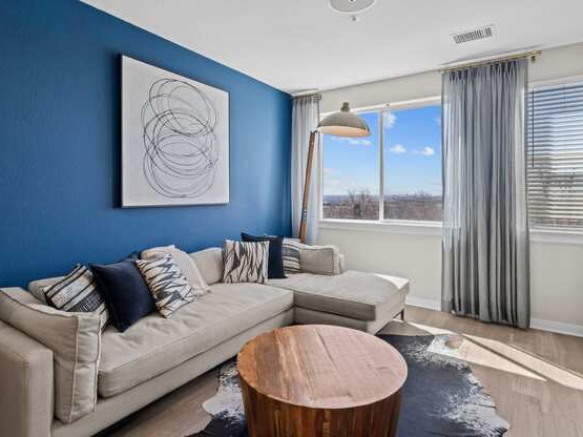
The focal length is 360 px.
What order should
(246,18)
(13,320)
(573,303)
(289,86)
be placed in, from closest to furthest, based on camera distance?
(13,320), (246,18), (573,303), (289,86)

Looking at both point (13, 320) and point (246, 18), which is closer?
point (13, 320)

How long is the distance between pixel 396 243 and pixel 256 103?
2303 mm

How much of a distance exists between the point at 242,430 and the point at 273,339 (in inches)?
18.6

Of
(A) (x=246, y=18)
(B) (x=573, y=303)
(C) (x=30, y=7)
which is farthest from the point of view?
(B) (x=573, y=303)

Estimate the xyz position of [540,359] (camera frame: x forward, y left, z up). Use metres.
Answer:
(2.72, -1.90, -1.08)

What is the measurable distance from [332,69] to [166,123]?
1.85 m

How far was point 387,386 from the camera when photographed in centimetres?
153

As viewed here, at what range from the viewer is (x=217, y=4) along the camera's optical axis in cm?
256

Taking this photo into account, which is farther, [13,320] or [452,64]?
[452,64]

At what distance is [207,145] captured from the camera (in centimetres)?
350

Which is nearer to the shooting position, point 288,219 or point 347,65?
point 347,65

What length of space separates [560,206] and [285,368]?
10.2 feet

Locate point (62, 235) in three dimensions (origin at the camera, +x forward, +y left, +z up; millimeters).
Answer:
(2494, 1574, -119)

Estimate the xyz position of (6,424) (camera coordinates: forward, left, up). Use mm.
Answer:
(1567, 1228, -890)

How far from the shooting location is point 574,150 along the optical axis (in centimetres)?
323

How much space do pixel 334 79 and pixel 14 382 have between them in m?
3.87

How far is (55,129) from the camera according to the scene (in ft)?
7.96

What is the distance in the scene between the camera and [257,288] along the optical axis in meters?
3.05

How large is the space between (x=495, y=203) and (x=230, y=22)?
285 cm

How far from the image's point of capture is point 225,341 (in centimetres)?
241

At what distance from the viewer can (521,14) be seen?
2.63 m

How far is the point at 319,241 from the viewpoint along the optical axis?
187 inches
